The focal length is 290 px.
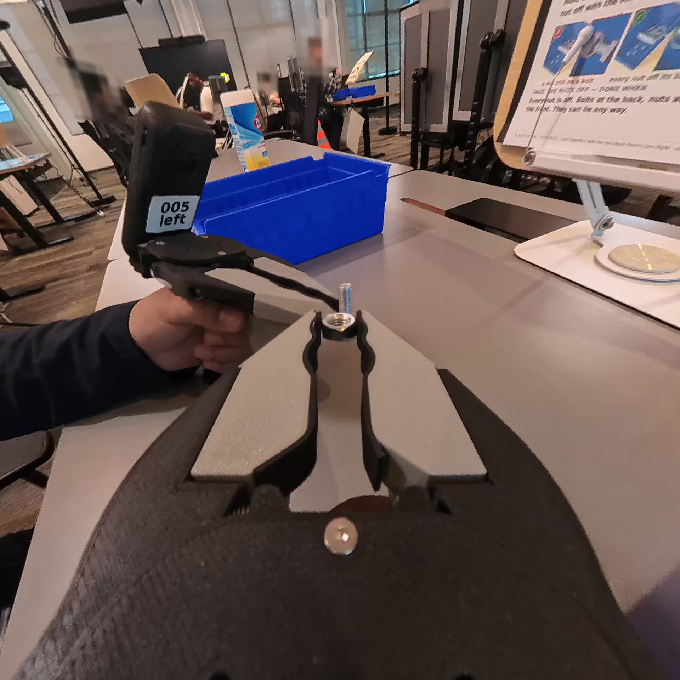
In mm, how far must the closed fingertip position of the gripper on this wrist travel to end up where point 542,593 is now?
125

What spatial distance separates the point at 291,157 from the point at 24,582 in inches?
49.57

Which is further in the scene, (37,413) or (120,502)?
(37,413)

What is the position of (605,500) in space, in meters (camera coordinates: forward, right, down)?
(0.172, 0.161, 0.097)

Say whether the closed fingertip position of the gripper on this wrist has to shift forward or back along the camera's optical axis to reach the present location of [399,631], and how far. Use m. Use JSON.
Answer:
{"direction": "back", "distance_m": 0.113}

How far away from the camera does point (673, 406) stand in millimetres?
208

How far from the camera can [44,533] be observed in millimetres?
200

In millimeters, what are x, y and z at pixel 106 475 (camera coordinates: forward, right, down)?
(227, -186, 108)

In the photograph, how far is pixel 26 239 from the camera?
3.391 meters

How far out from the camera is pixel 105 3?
105.6 cm

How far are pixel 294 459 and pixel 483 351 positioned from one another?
25.0 cm

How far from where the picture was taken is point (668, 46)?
0.206 metres

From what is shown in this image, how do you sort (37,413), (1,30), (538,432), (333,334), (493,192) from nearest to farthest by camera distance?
1. (333,334)
2. (538,432)
3. (37,413)
4. (493,192)
5. (1,30)

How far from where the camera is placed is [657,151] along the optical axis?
0.219m

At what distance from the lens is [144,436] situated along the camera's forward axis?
24.9 cm

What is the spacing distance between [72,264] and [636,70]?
3.722 m

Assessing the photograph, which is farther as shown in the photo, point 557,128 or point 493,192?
point 493,192

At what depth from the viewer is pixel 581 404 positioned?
218 mm

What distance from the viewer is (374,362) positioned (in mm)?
98

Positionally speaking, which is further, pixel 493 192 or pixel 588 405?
pixel 493 192

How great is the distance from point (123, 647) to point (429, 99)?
1238mm

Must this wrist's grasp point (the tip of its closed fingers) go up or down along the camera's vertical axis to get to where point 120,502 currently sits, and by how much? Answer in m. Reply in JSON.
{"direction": "down", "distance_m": 0.047}

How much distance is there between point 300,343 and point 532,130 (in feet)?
1.168

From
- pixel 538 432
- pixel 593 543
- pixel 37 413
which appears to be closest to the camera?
pixel 593 543

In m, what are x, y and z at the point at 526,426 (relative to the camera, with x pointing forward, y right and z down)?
(0.212, 0.138, 0.064)

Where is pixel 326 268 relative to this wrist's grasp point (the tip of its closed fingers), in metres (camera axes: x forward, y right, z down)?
(0.274, -0.020, -0.092)

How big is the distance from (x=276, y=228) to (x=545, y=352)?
34.4cm
